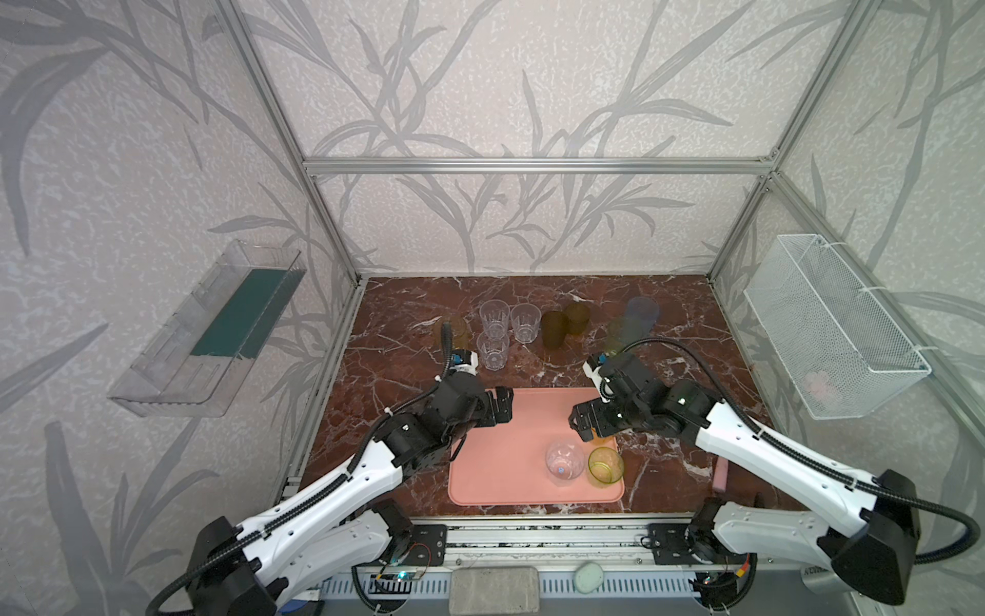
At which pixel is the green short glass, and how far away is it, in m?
(606, 465), 0.844 m
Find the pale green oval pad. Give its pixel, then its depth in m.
(589, 577), 0.698 m
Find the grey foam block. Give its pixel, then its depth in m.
(474, 590), 0.679 m
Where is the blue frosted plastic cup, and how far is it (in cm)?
(641, 314), 100.7 cm
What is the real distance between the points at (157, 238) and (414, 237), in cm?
63.4
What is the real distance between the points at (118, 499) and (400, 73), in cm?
89.5
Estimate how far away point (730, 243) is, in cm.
115.5
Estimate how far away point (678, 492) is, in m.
0.825
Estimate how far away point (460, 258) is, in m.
1.236
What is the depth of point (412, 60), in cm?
80.7
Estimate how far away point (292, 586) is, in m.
0.479
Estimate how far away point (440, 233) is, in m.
1.163
